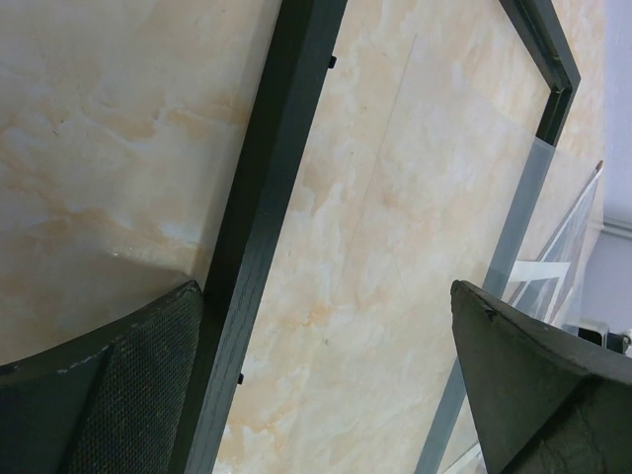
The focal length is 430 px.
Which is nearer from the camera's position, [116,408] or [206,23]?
[116,408]

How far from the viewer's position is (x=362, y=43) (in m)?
0.177

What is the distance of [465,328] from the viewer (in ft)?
0.424

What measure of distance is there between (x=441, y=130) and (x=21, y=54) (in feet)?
0.685

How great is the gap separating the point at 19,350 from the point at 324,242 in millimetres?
122

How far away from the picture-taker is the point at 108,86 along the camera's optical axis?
11.2cm

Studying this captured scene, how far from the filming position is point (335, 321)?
22.8 cm

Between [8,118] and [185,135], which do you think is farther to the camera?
[185,135]

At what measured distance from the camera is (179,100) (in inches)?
5.00

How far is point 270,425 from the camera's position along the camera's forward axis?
21.4cm

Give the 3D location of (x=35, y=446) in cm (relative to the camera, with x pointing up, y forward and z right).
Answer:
(-3.2, 6.5, -4.3)

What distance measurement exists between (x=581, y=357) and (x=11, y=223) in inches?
5.15

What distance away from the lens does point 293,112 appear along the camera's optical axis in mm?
149

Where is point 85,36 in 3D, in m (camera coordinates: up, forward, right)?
(0.049, 0.105, -0.056)

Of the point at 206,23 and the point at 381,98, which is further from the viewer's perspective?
the point at 381,98

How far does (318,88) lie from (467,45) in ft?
0.436

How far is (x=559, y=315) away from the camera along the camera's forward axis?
81.3 cm
